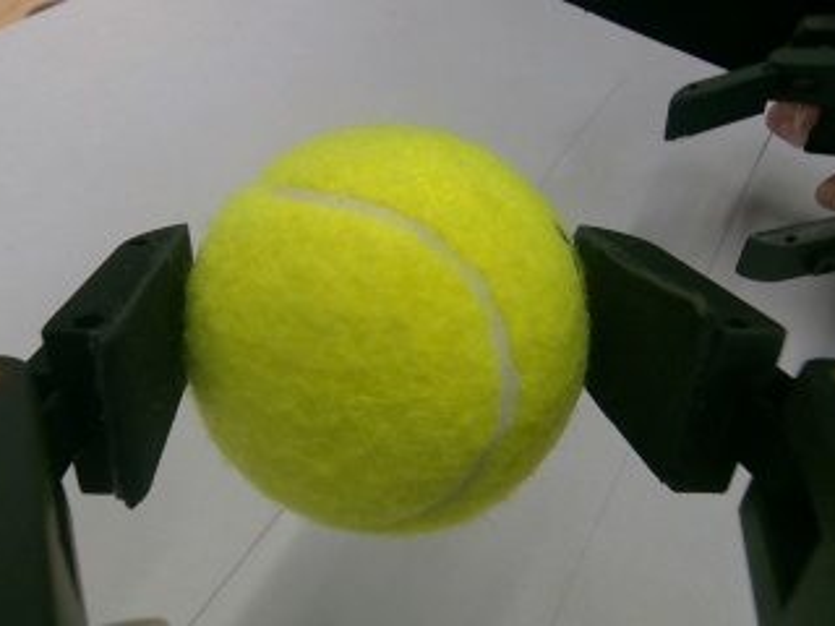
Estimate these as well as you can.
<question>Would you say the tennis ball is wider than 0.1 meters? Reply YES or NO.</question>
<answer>NO.</answer>
